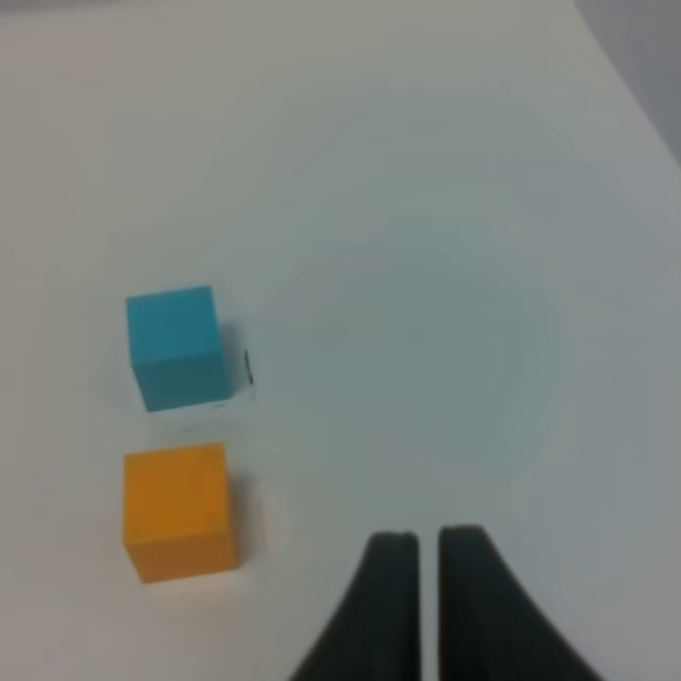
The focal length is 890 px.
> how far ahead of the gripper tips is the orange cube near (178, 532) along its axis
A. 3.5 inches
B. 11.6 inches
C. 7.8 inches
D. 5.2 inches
C. 7.8 inches
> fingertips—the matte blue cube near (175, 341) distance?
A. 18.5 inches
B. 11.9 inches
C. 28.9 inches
B. 11.9 inches
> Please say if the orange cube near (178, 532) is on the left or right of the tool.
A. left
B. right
A. left
